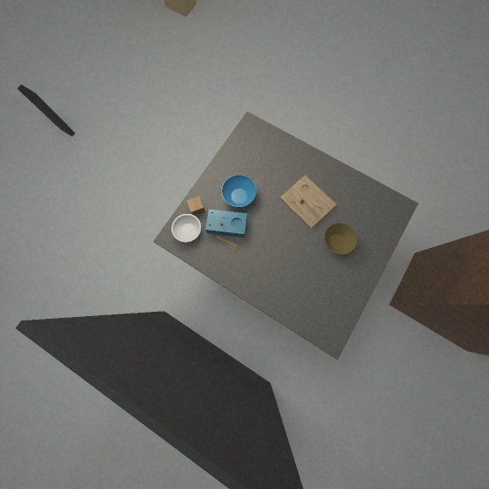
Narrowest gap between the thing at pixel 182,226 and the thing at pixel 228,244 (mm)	58 mm
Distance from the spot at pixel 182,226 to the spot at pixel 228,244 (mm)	185 mm
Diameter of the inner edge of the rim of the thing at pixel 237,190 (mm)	122 mm
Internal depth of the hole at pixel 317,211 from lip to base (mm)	4 mm
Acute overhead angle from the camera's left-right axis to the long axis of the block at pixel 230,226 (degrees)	7 degrees
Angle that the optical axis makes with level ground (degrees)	77 degrees
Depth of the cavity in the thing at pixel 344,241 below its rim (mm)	42 mm
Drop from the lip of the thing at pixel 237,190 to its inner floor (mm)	48 mm
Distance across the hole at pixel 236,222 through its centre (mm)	38 mm
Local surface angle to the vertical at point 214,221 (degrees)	89 degrees
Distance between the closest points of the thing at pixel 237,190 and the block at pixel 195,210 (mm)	77 mm
